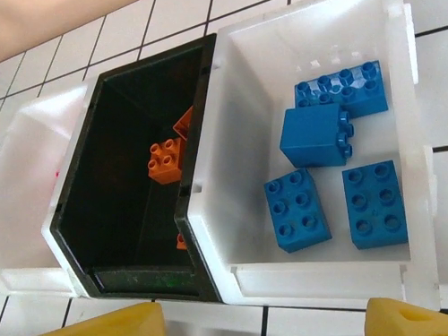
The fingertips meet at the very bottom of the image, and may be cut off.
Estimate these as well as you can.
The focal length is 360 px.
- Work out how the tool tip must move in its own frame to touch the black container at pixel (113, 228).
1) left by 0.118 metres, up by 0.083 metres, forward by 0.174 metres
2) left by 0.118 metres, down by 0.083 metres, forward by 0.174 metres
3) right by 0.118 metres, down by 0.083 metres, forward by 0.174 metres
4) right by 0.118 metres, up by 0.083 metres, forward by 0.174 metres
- 2
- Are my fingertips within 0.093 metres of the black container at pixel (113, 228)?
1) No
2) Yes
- 1
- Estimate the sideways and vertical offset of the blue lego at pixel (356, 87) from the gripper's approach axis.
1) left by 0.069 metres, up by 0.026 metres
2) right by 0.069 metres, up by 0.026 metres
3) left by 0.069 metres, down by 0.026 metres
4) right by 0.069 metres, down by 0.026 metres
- 2
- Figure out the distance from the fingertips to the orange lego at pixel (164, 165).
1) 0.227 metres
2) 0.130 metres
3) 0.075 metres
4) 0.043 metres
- 1
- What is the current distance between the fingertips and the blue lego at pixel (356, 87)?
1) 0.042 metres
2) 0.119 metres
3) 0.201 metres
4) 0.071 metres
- 3
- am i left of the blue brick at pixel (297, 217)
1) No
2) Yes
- 2
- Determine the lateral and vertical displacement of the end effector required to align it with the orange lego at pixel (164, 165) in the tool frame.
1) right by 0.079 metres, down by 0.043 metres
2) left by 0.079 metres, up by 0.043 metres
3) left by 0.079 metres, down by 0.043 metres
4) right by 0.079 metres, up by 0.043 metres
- 3
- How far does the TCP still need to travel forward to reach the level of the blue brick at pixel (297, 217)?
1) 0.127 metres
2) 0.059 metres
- 1
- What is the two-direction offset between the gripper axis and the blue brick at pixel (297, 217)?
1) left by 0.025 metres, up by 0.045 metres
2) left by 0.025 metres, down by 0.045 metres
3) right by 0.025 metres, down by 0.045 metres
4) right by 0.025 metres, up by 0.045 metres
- 3
